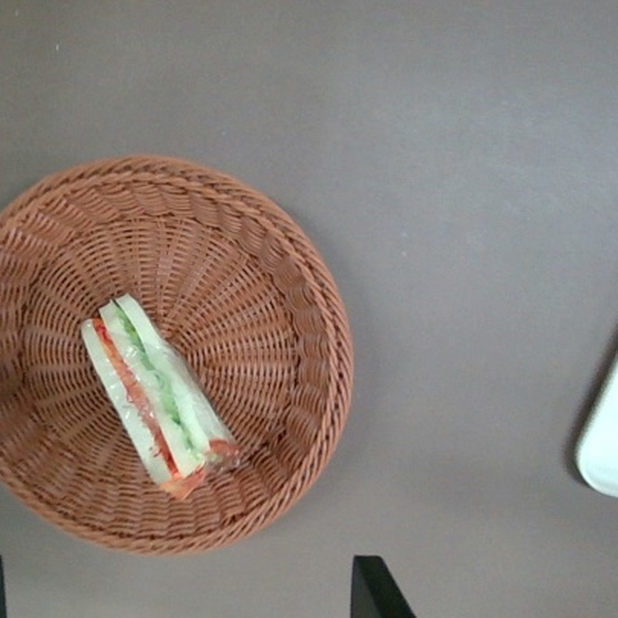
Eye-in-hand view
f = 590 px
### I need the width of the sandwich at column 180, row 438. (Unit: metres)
0.055

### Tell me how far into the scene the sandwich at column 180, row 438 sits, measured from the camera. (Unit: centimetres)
37.0

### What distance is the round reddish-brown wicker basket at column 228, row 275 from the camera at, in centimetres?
44.1

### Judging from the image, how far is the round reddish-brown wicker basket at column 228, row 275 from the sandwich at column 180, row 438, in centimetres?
13.7

